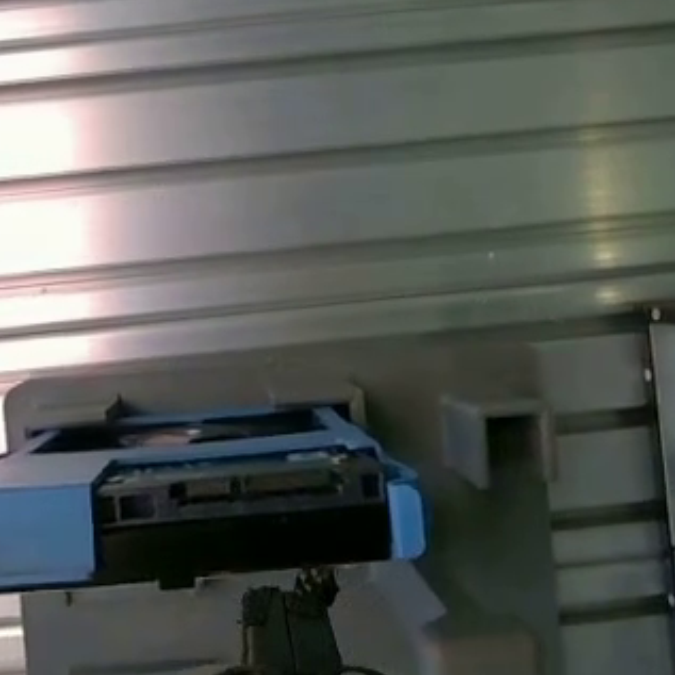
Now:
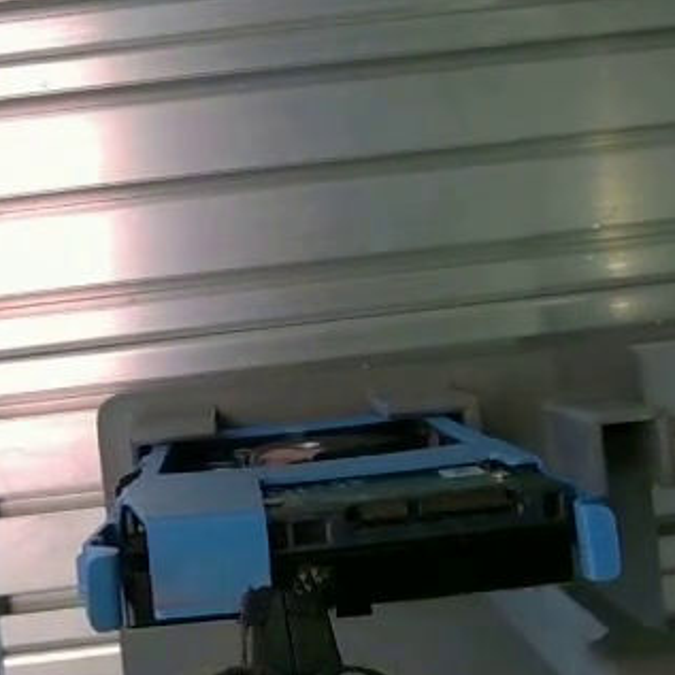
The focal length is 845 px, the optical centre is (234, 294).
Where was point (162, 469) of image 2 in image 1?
[35, 450]
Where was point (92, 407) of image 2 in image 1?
[2, 394]
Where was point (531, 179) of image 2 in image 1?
[435, 179]
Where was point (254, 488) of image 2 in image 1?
[101, 467]
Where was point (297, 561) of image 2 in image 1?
[123, 534]
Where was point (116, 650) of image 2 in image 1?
[18, 631]
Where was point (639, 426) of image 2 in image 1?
[526, 421]
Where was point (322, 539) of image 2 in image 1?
[149, 514]
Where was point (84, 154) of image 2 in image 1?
[2, 147]
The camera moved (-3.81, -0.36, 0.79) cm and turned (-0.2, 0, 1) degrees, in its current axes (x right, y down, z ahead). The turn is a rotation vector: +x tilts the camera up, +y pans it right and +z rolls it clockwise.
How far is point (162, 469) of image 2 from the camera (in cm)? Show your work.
In image 1: (35, 450)
Lens distortion: small
With the camera's turn undone = (35, 450) rotated by (0.2, 0, -1) degrees = (38, 450)
Shift in x = 38 - 162 = -124 px
Pixels from centre = 38 - 234 = -196 px
Depth = (focal length * move right - pixels from centre * move ahead) / shift = (845 * (-3.81) - (-196) * 0.79) / (-124) = (-3219.45 - (-154.84)) / (-124) = -3064.61 / (-124) = 24.7 cm
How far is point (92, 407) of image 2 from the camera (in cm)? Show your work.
In image 1: (2, 394)
Lens distortion: small
With the camera's turn undone = (2, 394) rotated by (0.2, 0, -1) degrees = (4, 395)
Shift in x = 4 - 92 = -88 px
Pixels from centre = 4 - 234 = -230 px
Depth = (focal length * move right - pixels from centre * move ahead) / shift = (845 * (-3.81) - (-230) * 0.79) / (-88) = (-3219.45 - (-181.7)) / (-88) = -3037.75 / (-88) = 34.5 cm
